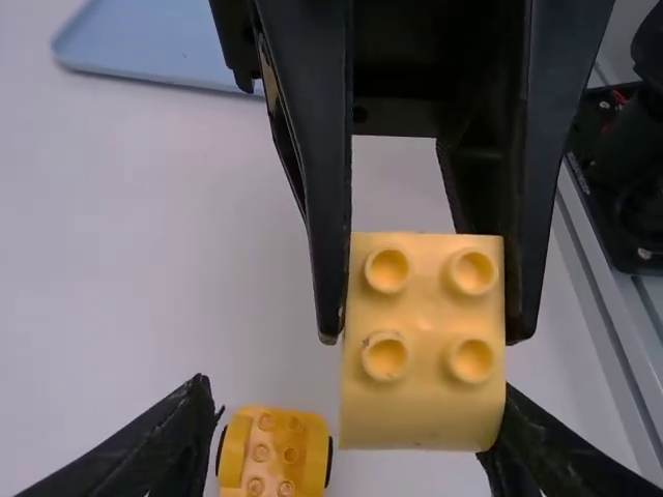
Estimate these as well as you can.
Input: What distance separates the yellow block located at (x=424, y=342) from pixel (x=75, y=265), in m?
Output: roughly 0.290 metres
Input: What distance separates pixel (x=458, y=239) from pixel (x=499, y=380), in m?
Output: roughly 0.028 metres
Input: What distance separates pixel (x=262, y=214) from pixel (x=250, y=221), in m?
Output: roughly 0.012 metres
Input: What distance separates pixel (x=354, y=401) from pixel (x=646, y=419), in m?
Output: roughly 0.294 metres
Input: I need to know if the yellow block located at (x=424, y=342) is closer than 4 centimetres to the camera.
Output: no
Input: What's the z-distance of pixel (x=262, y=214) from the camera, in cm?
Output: It's 33.2 centimetres away.
